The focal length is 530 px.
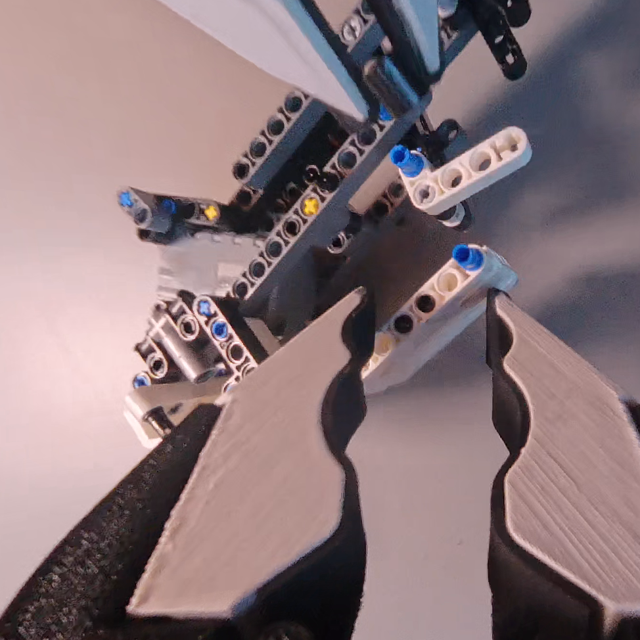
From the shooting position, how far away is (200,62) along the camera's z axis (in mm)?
239

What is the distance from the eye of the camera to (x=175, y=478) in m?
0.09

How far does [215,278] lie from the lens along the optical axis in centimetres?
18.4

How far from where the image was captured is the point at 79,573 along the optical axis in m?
0.07

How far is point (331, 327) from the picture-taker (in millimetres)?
119

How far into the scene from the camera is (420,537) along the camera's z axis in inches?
7.72

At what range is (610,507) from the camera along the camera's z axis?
0.07m

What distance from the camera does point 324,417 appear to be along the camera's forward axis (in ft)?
0.31

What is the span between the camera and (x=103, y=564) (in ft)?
0.24

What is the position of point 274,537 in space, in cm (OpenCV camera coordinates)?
(-0.5, 3.0, 7.3)
